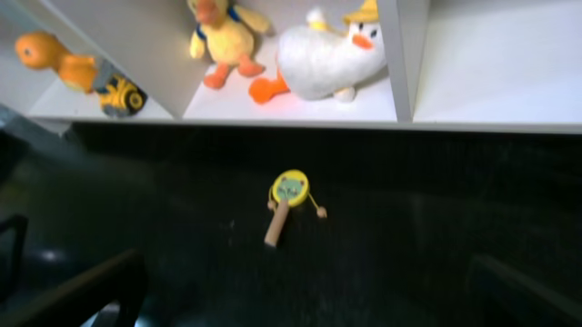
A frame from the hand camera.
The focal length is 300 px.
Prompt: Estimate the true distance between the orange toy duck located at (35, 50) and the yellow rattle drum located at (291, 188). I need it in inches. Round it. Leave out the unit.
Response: 20

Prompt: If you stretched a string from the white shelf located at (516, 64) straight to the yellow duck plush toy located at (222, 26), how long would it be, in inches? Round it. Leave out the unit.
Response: 13

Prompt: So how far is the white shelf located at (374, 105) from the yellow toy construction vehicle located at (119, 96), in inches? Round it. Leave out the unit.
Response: 15

